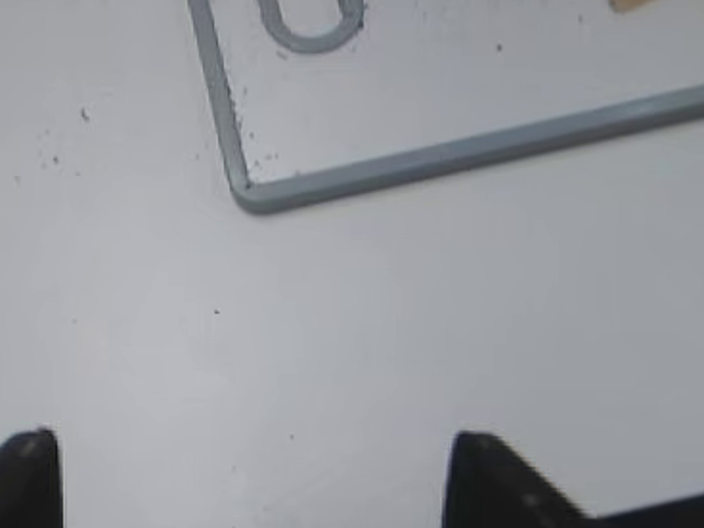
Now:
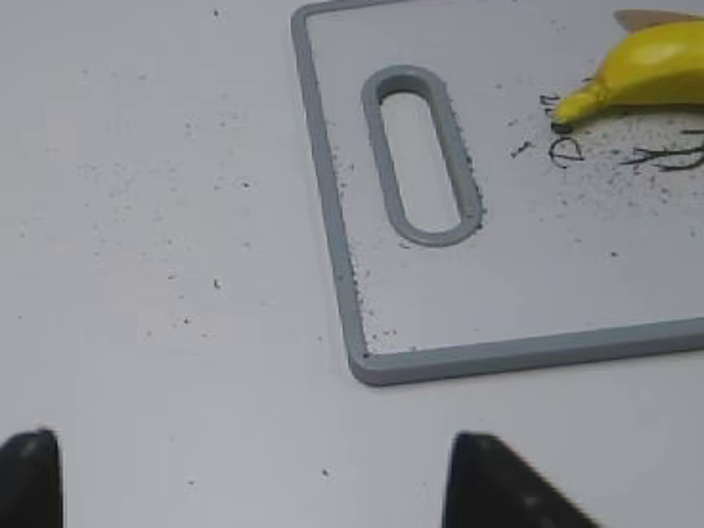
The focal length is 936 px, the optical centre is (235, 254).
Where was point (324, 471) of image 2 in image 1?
[214, 310]
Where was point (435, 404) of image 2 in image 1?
[322, 228]
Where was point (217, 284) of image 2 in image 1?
[85, 114]
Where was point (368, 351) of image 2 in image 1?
[250, 180]
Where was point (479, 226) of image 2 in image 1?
[360, 25]
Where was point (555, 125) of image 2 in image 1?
out of view
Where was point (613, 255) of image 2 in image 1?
[499, 47]
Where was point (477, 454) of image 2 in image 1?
on the gripper
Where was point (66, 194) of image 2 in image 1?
out of view
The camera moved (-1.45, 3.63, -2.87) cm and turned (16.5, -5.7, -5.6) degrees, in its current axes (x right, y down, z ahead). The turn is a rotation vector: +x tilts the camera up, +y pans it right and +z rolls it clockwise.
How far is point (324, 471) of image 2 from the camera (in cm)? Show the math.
Match in image 1: (214, 310)
Lens distortion: small
Corrected for the turn = (214, 310) rotated by (-16.5, 5.7, 5.6) degrees = (290, 596)
Disparity in y = 596 - 471 = 125 px
Pixels from centre = 596 - 254 = 342 px
Depth = (focal length × move down - pixels from centre × move ahead) / disparity = (936 × 3.63 - 342 × (-2.87)) / 125 = (3397.68 - (-981.54)) / 125 = 4379.22 / 125 = 35.0 cm
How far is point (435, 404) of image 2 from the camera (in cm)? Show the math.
Match in image 1: (322, 228)
Lens distortion: small
Corrected for the turn = (322, 228) rotated by (-16.5, 5.7, 5.6) degrees = (411, 519)
Disparity in y = 519 - 404 = 115 px
Pixels from centre = 519 - 254 = 265 px
Depth = (focal length × move down - pixels from centre × move ahead) / disparity = (936 × 3.63 - 265 × (-2.87)) / 115 = (3397.68 - (-760.55)) / 115 = 4158.23 / 115 = 36.2 cm
